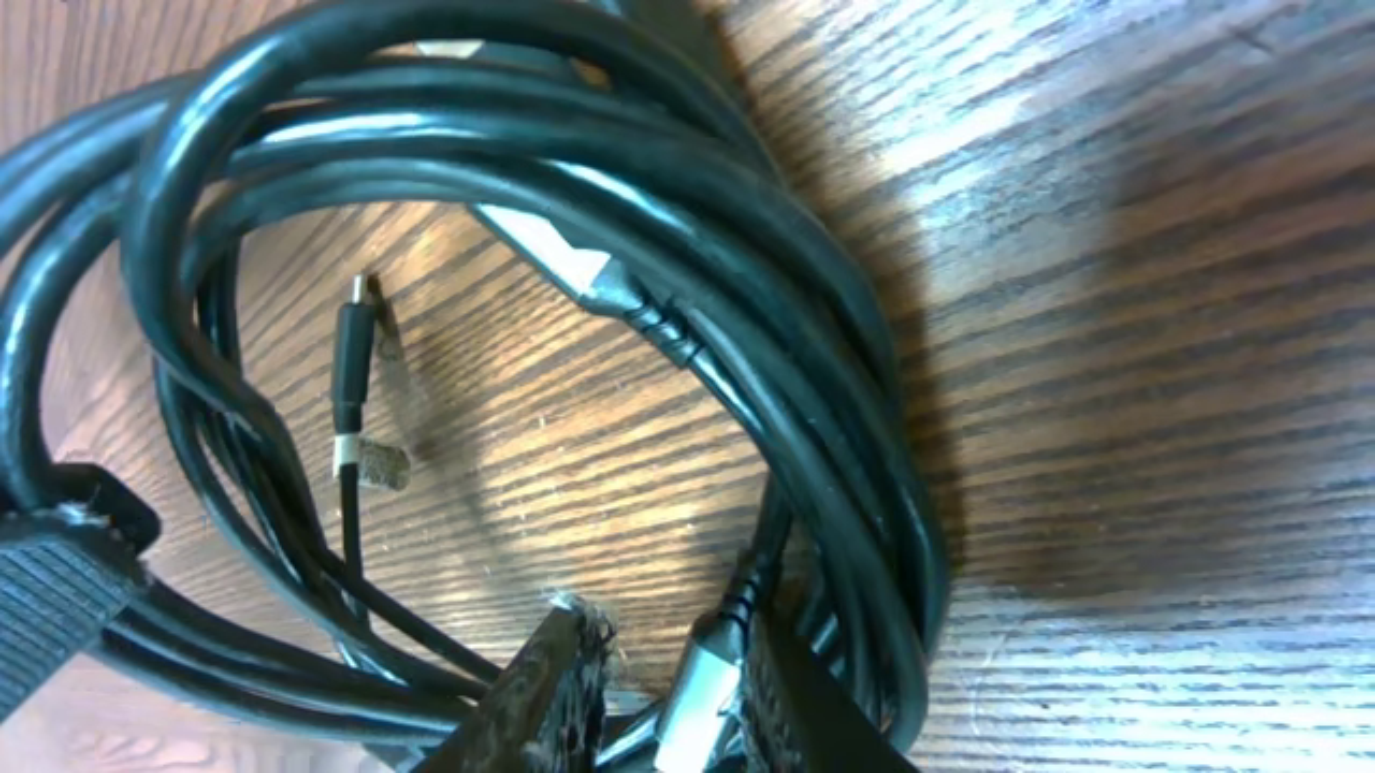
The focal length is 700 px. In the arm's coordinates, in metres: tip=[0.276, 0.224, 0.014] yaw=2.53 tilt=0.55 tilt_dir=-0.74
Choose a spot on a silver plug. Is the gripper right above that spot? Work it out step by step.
Silver plug: pixel (699, 658)
Where the gripper would land: (707, 608)
Gap right in the image ≈ -0.001 m
Gap up in the image ≈ -0.008 m
Image right, in the arm's axes = (cos(yaw), sin(yaw)) = (cos(2.53), sin(2.53)) = (-0.819, 0.574)
Image up, in the arm's axes = (-sin(yaw), cos(yaw)) = (-0.574, -0.819)
Move = gap right · image right + gap up · image up = -0.001 · (-0.819, 0.574) + (-0.008) · (-0.574, -0.819) = (0.005, 0.006) m
New position = tip + move = (0.276, 0.224) + (0.005, 0.006) = (0.281, 0.230) m
Length of the move = √(0.005² + 0.006²) = 0.008 m
Lined up (within 0.02 m)? 0.008 < 0.02, so yes
